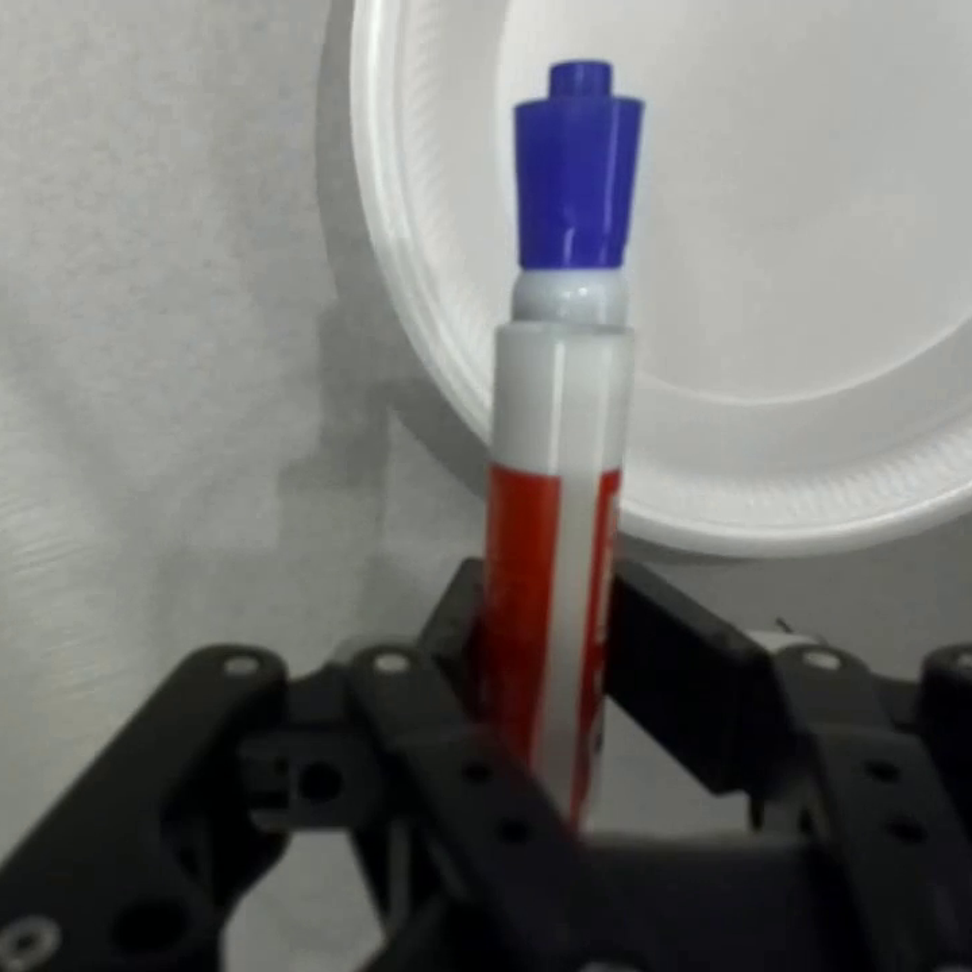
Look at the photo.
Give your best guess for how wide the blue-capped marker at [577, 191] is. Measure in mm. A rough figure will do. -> Roughly 18 mm.
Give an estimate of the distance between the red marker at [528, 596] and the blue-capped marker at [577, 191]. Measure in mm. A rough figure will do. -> Roughly 55 mm in a straight line.
